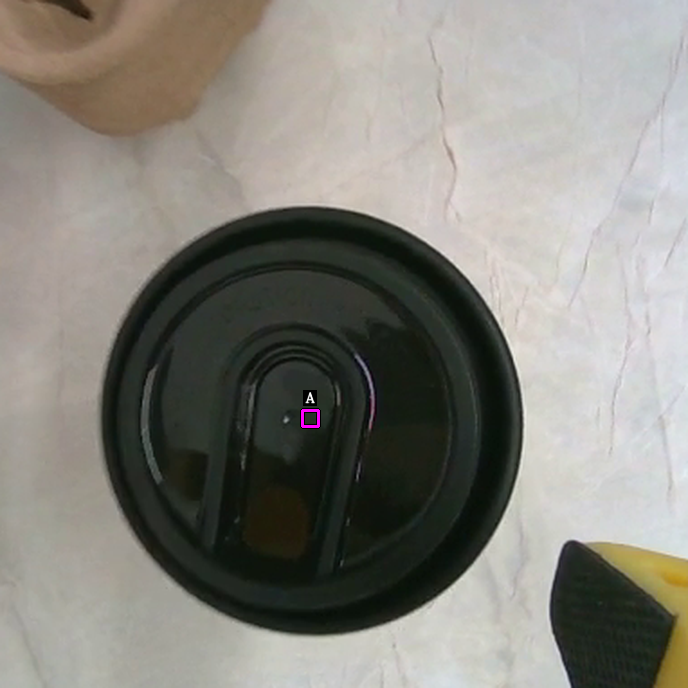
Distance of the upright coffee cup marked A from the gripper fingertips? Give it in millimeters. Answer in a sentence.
From the fingertips, the distance to the upright coffee cup marked A comes to 51 mm.

